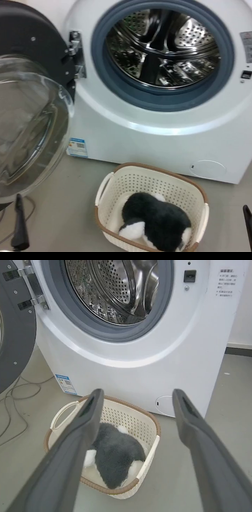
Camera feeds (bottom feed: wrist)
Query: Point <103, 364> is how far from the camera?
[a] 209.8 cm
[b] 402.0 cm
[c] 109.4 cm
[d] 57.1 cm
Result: [d]
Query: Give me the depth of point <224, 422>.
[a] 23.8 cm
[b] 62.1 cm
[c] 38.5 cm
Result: [b]
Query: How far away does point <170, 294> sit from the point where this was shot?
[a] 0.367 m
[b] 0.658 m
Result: [a]
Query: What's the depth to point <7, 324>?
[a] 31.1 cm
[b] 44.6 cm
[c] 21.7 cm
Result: [b]
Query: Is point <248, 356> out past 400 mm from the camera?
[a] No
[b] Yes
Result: [b]
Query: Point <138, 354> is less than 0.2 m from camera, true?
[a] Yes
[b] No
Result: [b]
